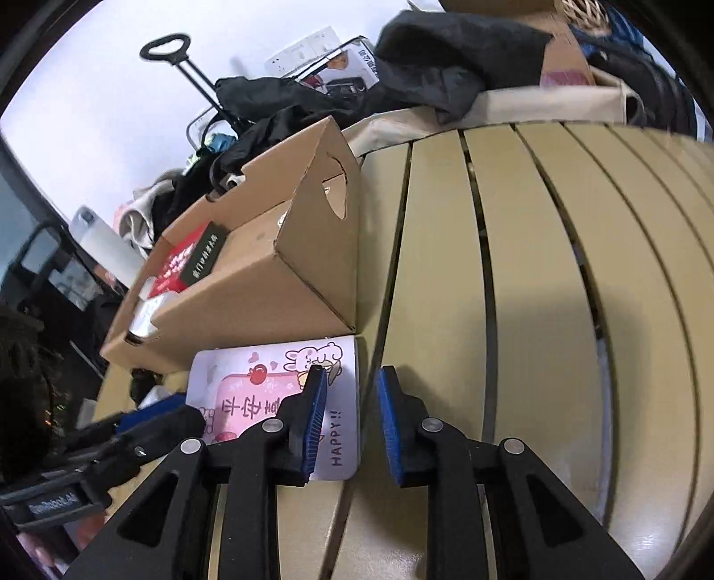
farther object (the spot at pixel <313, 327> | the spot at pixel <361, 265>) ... The spot at pixel <361, 265>
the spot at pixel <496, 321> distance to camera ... 12.2 cm
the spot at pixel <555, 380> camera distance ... 9.2 cm
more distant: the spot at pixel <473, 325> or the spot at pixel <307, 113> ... The spot at pixel <307, 113>
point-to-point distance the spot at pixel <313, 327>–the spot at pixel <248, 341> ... 4.7 cm
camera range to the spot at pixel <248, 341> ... 16.1 cm
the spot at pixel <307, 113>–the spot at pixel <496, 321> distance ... 47.5 cm
